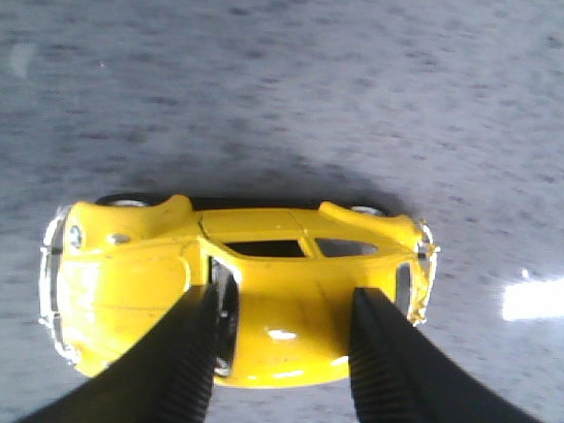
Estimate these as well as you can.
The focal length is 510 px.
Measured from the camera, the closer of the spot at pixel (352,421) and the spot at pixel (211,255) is the spot at pixel (211,255).
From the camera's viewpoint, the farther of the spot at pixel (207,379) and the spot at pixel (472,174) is the spot at pixel (472,174).
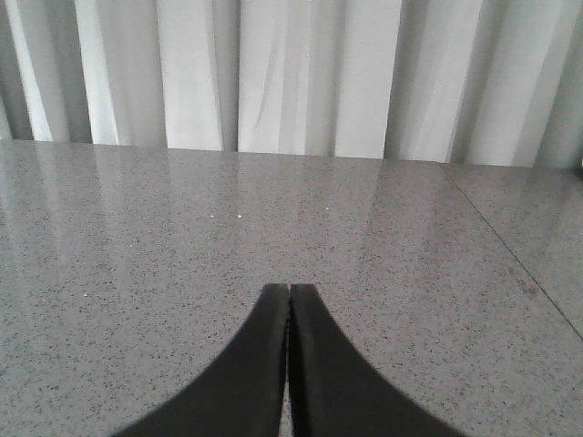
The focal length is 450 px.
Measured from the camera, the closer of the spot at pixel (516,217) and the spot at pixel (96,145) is the spot at pixel (516,217).
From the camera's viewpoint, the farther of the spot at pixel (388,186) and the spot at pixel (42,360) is the spot at pixel (388,186).
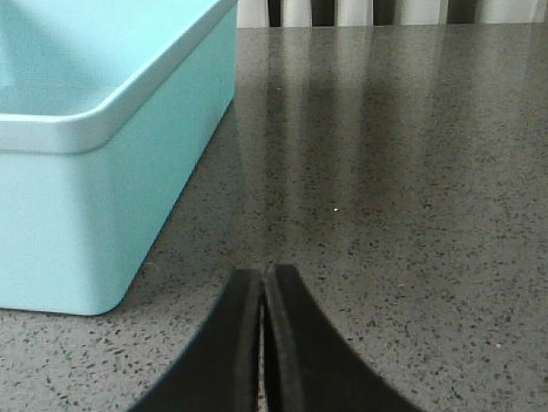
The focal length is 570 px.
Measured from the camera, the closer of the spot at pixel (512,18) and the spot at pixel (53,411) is the spot at pixel (53,411).
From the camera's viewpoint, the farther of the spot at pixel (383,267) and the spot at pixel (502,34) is the spot at pixel (502,34).
